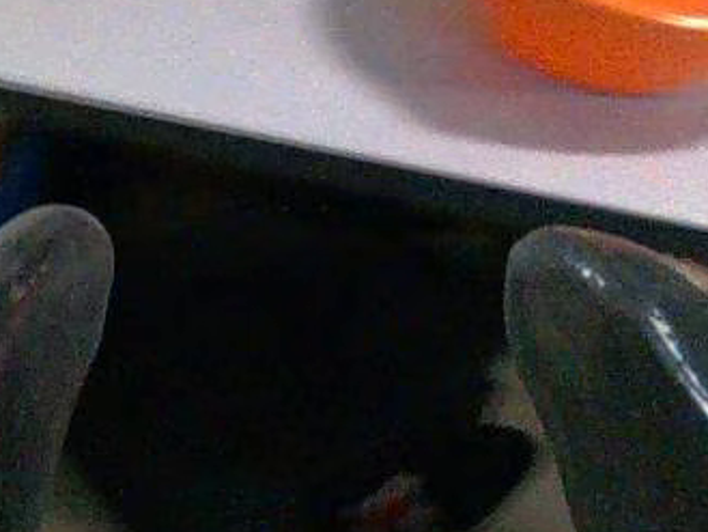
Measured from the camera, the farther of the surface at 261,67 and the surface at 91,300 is the surface at 261,67.
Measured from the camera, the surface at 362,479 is 0.949 metres away.
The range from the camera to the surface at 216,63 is 0.412 metres.
